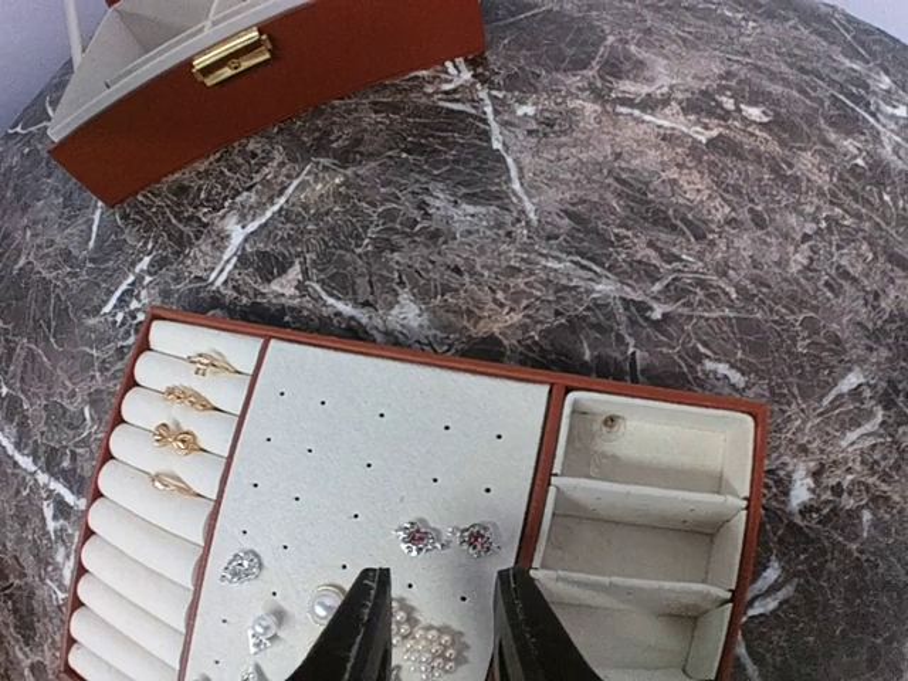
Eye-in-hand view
Identify the direction, left or right, in which the wooden jewelry box at x=294, y=446 must move to be horizontally centred in the picture.
(a) left
(b) right
(b) right
right or left: which way should the brown jewelry box at x=562, y=383 be moved, in this photo, to come into line with the gripper?
(a) left
(b) right
(a) left
